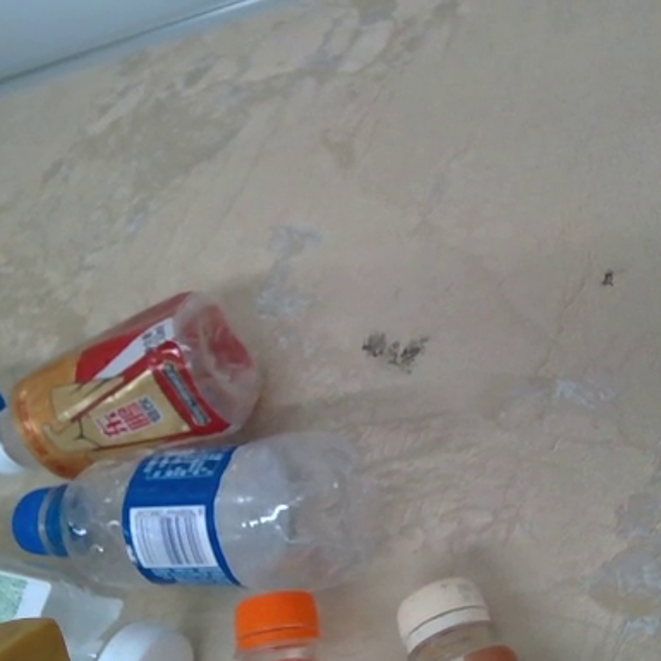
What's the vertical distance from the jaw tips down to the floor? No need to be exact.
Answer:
17 cm
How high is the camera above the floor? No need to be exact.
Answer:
26 cm
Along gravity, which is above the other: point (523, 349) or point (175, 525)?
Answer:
point (175, 525)
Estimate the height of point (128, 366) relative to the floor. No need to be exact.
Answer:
6 cm
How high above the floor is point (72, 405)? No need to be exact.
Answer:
6 cm
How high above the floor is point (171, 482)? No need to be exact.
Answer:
6 cm
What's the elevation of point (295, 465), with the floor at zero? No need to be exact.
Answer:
5 cm
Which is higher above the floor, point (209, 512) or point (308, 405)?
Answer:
point (209, 512)
